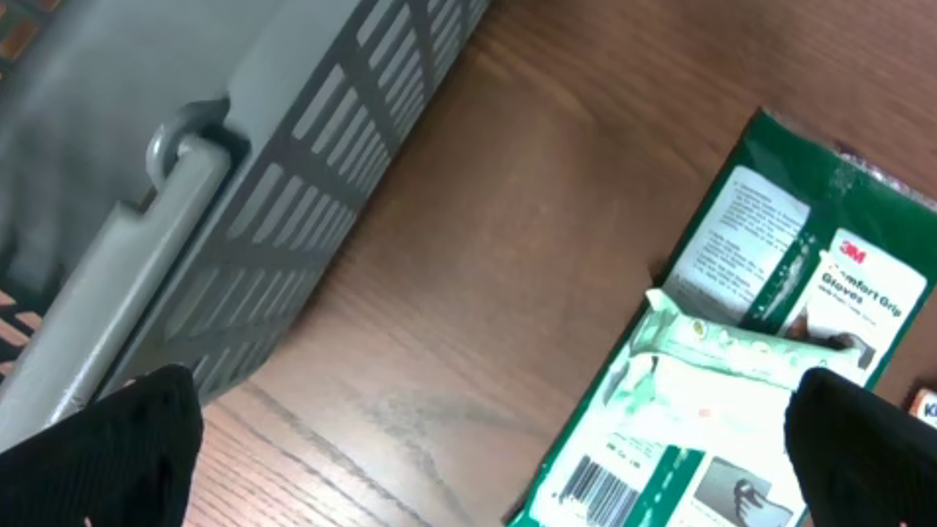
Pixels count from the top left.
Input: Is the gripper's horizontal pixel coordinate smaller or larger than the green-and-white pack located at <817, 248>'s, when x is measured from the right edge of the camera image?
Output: larger
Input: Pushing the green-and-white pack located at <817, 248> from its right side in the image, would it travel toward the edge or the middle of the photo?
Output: the middle
